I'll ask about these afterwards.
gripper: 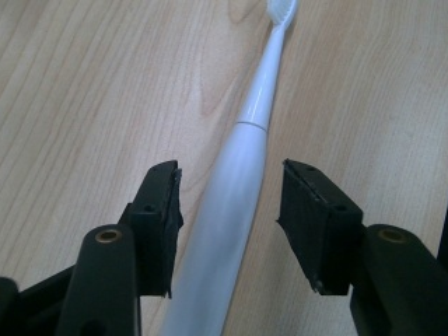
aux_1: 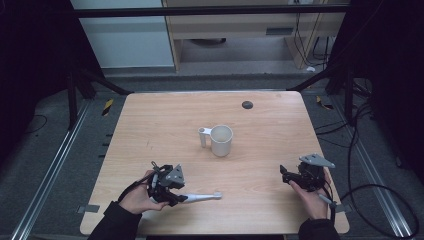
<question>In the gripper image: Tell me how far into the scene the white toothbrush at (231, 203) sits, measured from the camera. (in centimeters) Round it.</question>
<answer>14 centimeters.</answer>
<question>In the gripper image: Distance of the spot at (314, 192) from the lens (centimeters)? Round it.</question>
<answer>8 centimeters.</answer>
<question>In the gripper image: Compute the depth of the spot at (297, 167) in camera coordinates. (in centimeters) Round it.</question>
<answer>9 centimeters.</answer>
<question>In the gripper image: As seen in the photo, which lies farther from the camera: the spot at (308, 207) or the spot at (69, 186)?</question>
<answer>The spot at (69, 186).</answer>
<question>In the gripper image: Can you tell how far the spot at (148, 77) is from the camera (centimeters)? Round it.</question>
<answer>16 centimeters.</answer>
